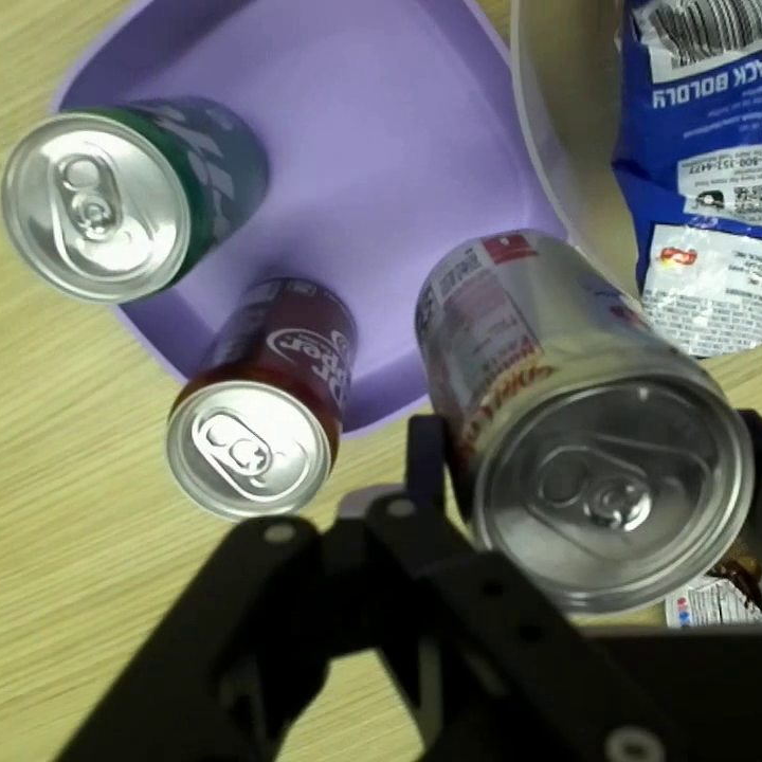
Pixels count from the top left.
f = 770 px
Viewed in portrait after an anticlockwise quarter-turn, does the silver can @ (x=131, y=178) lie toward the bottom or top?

Bottom.

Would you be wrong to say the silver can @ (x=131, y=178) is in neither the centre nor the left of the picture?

Yes.

